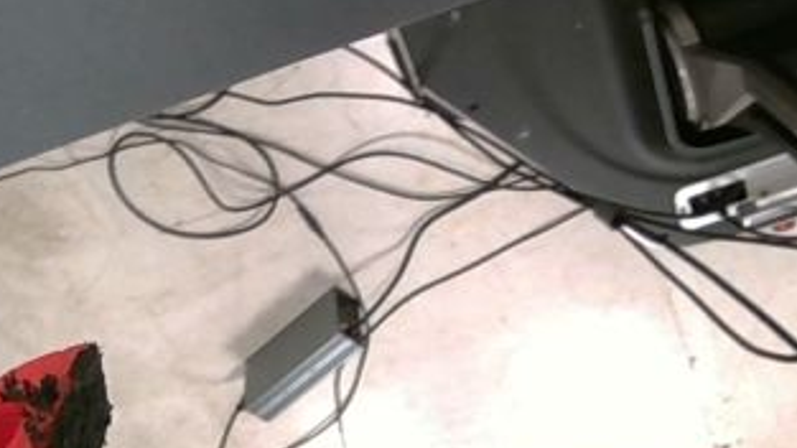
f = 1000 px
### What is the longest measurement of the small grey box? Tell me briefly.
The real-world length of the small grey box comes to approximately 0.8 ft.

